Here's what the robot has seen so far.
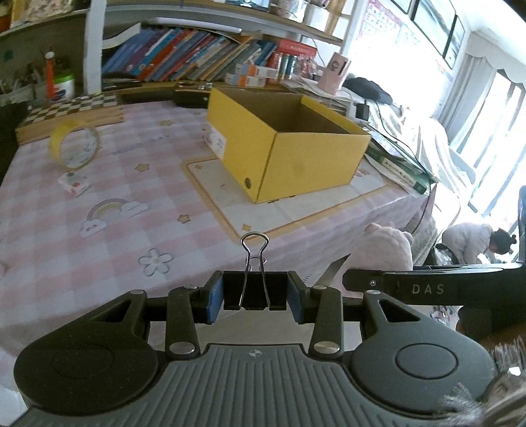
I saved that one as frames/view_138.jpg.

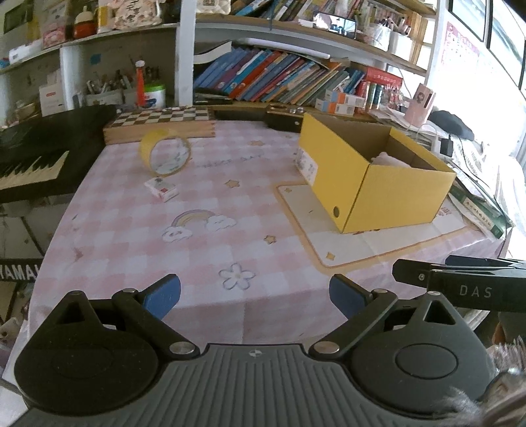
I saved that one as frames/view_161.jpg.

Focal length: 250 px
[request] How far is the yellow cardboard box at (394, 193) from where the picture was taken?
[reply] 12.7 inches, roughly.
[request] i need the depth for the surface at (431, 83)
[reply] Close to 28.3 inches.
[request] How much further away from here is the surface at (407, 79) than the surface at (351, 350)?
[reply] Depth difference is 34.3 inches.
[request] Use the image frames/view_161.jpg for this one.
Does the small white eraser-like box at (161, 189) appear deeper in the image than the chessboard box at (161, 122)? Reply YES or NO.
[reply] NO
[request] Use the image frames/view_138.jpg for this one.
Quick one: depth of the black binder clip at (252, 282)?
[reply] I'd estimate 5.3 inches.
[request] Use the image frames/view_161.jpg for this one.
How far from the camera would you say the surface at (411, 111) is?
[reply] I'd estimate 28.0 inches.
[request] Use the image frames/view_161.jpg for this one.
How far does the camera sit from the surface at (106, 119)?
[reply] That's 21.4 inches.
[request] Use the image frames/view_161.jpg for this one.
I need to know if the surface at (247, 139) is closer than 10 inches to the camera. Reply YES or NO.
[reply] NO
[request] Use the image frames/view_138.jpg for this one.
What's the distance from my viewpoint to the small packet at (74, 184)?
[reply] Somewhere near 11.7 inches.
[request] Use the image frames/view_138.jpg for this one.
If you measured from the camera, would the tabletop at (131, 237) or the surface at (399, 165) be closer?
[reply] That's the tabletop at (131, 237).
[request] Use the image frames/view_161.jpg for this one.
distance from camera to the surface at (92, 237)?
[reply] About 11.6 inches from the camera.
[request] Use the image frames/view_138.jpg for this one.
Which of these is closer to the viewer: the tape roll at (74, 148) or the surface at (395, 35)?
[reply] Looks like the tape roll at (74, 148).
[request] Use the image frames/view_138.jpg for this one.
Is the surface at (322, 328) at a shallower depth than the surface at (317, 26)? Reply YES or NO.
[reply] YES
